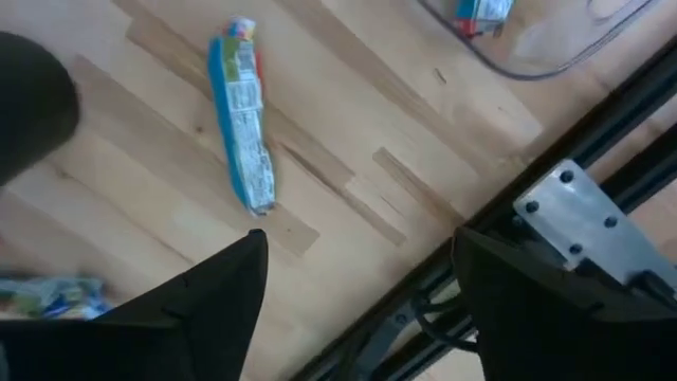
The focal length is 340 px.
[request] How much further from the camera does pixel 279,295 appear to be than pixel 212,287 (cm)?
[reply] The gap is 24.0 centimetres.
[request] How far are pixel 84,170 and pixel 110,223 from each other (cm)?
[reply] About 4.7 centimetres, straight-line.
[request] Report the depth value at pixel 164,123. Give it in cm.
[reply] Roughly 25.2 centimetres from the viewpoint.
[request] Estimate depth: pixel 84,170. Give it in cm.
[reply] Pixel 84,170 sits about 26.7 centimetres away.
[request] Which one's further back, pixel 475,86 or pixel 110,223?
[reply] Pixel 110,223.
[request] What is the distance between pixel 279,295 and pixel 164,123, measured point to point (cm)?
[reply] That's roughly 17.1 centimetres.
